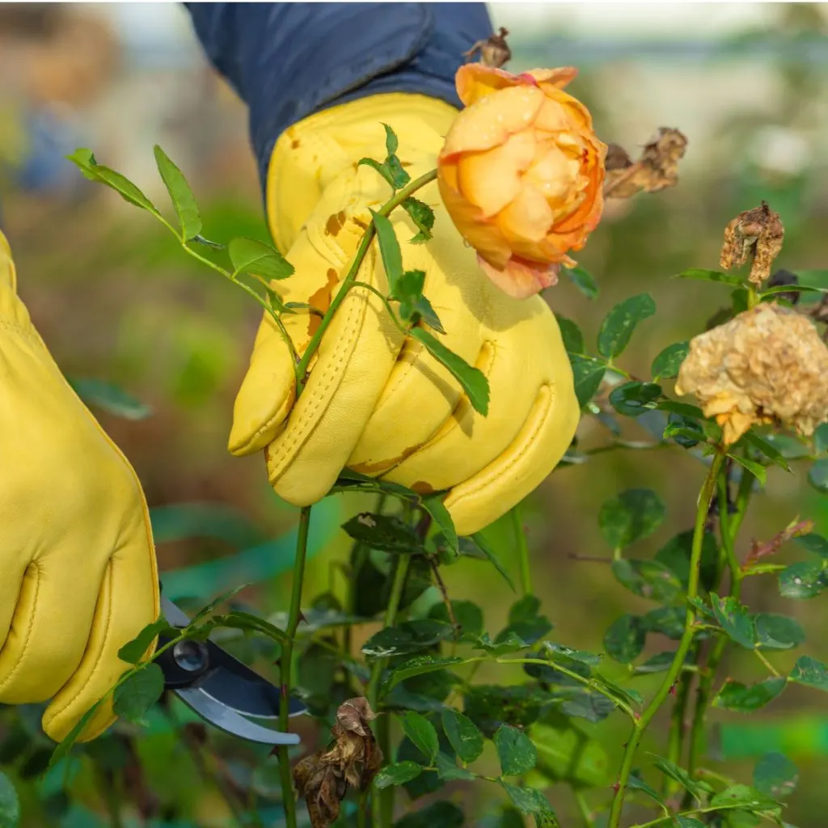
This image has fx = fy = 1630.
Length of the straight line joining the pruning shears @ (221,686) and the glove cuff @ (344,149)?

roughly 227 mm

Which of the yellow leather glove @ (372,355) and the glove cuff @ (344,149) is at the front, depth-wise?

the yellow leather glove

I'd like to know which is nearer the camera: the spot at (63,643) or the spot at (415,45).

the spot at (63,643)

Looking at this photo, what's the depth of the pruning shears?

roughly 648 mm

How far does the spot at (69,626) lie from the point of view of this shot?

roughly 606 mm

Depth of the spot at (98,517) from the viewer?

roughly 608 mm

